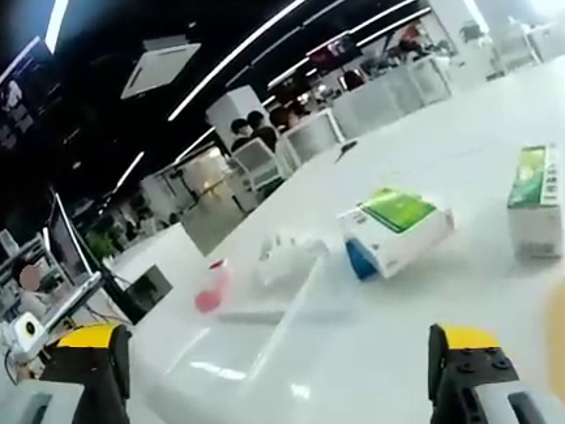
(1) Which is farther away in this picture, the spot at (155, 419) or the spot at (311, 279)?
Solution: spot at (311, 279)
(2) Looking at this photo, what's the depth of the spot at (334, 303), in meters?
Solution: 0.291
(3) What's the range from the camera to the spot at (165, 204), in meters?
Solution: 4.855
(4) How far is the spot at (123, 195) from where the picture was taken, in meters?
Solution: 4.547
(5) What is the depth value of the spot at (382, 282), in meters?
Solution: 0.275
(6) In this picture, how far from the camera is the spot at (422, 322), in meters?
Solution: 0.197
